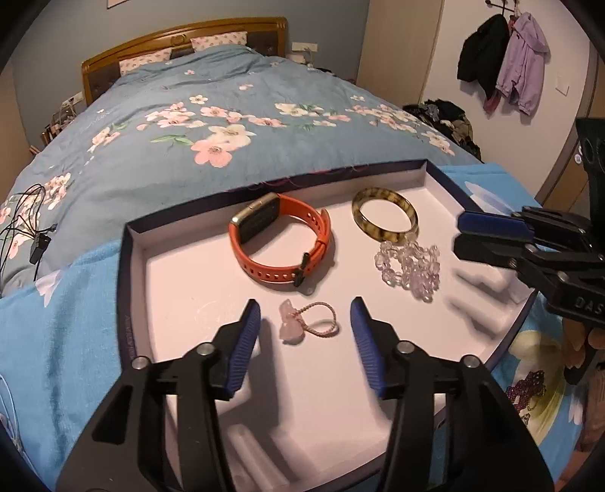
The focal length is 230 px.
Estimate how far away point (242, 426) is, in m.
0.091
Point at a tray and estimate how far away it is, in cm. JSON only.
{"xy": [305, 422], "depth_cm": 9.6}
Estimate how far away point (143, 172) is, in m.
0.291
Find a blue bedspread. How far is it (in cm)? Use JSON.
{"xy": [219, 118], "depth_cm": 44.7}
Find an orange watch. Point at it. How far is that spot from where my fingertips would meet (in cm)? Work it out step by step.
Where the fingertips would meet: pixel (304, 305), depth ≈ 13.1 cm
Orange watch: pixel (261, 212), depth ≈ 16.0 cm
Forward = object depth − fingertip depth = 16.0 − 13.1 = 2.9 cm
Right of the fingertips ≈ -3.0 cm
Down from the fingertips ≈ -5.7 cm
Straight-line distance = √(forward² + right² + down²) = √(2.9² + (-3.0)² + (-5.7)²) = 7.1 cm
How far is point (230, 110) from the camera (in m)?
0.557
